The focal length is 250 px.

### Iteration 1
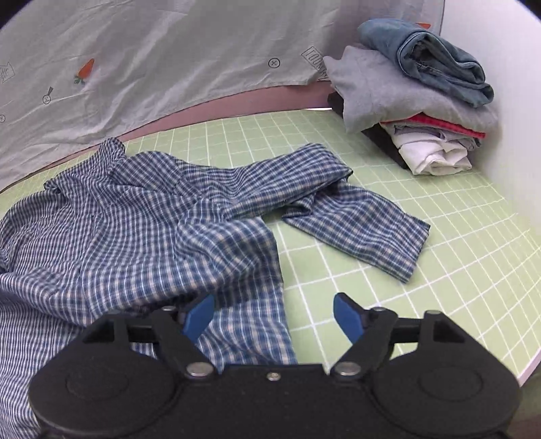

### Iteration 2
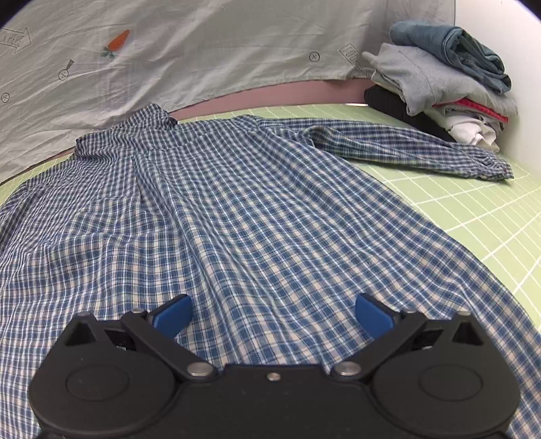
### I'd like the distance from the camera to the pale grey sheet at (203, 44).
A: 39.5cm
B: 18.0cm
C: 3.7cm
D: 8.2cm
A

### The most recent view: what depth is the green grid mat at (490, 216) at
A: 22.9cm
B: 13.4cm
A

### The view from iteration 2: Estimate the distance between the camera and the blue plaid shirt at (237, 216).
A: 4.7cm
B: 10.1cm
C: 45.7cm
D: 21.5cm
D

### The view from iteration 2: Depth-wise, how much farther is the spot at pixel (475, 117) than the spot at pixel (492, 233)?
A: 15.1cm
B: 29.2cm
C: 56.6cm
A

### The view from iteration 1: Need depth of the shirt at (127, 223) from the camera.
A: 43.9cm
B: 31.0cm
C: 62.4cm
B

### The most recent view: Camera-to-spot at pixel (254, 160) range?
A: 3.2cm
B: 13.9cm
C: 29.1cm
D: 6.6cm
C

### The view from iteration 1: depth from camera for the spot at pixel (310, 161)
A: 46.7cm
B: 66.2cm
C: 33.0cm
C

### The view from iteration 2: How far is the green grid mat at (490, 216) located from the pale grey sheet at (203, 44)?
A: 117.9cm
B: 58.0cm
B

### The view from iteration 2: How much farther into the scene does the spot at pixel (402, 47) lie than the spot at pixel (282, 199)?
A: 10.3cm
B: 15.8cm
B

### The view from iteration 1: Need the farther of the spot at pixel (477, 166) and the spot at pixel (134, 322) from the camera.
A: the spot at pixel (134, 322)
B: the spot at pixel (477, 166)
B

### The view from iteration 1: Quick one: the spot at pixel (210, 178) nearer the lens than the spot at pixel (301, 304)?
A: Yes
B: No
B

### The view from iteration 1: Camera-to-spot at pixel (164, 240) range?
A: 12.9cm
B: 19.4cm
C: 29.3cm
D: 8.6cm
C

